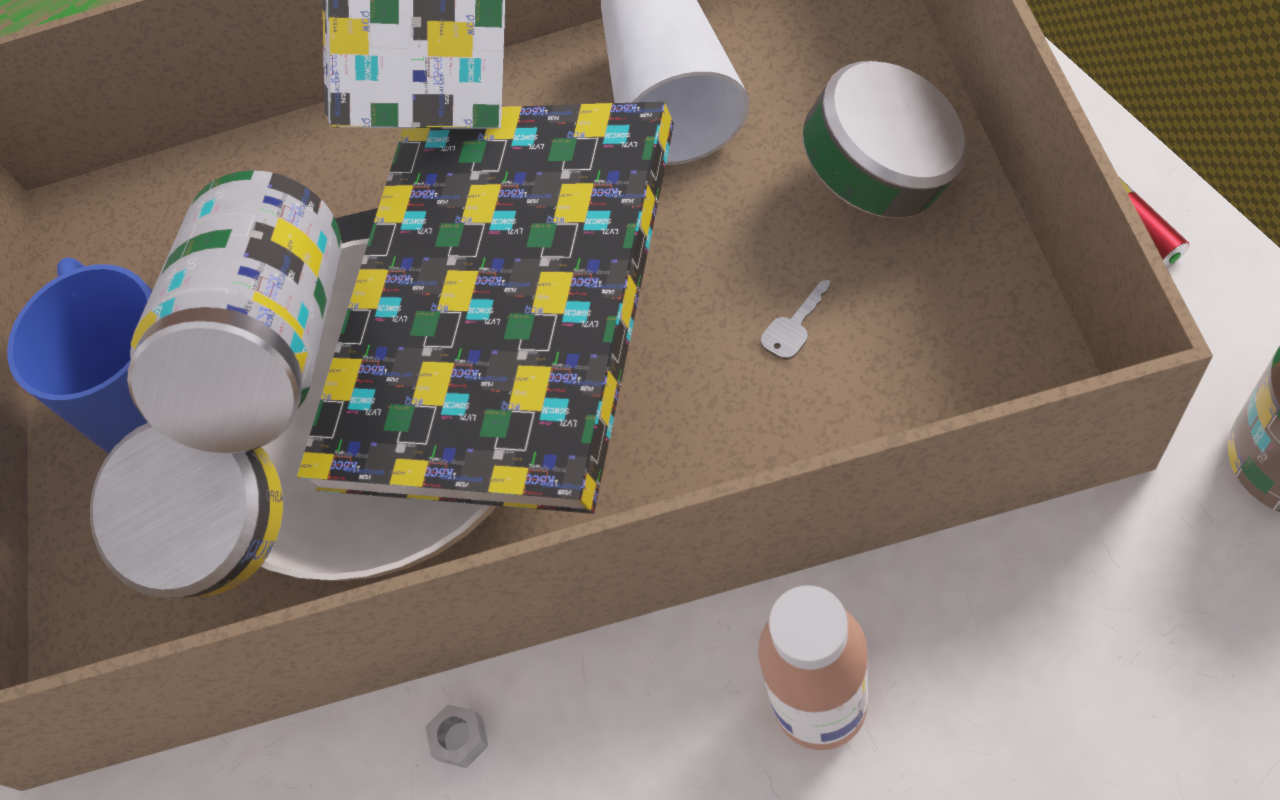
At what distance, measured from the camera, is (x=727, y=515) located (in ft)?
1.82

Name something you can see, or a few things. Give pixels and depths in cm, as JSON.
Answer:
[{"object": "nut", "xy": [442, 728], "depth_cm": 62.5}, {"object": "jar", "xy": [237, 314], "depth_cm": 54.4}]

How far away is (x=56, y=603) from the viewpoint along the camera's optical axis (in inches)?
27.41

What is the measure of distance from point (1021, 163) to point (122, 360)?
1.720 ft

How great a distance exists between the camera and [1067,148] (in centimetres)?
61.1

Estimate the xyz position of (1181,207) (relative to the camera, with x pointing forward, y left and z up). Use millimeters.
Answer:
(697, -297, 106)

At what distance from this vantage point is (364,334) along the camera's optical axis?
25.41 inches

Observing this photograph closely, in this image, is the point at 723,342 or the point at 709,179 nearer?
the point at 723,342

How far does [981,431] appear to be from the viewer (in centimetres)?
54.0

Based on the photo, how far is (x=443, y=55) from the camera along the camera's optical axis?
2.142ft

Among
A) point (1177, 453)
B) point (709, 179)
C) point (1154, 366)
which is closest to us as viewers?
point (1154, 366)

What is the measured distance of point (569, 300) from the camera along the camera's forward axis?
618mm

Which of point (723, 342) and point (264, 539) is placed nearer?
point (264, 539)

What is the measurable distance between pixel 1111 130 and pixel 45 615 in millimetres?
655

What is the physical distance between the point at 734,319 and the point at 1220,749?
0.32 metres

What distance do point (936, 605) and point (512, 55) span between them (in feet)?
1.45

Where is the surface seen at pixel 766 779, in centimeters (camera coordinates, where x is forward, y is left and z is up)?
(59.7, -6.0, -17.9)

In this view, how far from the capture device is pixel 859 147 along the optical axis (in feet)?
2.14
